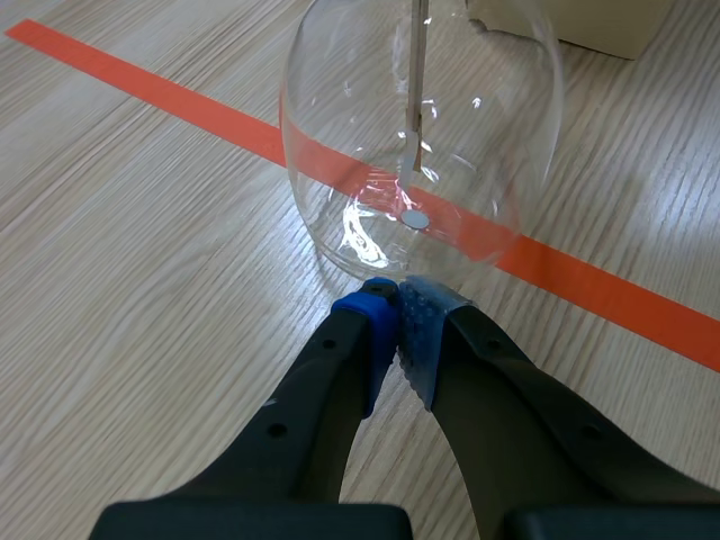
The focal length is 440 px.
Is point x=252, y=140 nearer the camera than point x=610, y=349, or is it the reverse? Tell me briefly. Of point x=252, y=140 and point x=610, y=349, the one in front from the camera's view is point x=610, y=349.
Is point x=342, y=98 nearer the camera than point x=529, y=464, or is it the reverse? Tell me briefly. Of point x=342, y=98 and point x=529, y=464, the one in front from the camera's view is point x=529, y=464.
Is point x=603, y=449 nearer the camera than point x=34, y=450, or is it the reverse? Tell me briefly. Of point x=603, y=449 and point x=34, y=450, the one in front from the camera's view is point x=603, y=449.
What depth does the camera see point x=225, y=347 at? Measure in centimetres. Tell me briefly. Point x=225, y=347 has a depth from the camera of 17.3 cm.
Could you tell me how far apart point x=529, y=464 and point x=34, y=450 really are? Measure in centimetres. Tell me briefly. The direct distance between point x=529, y=464 and point x=34, y=450 works out to 17.1 cm.
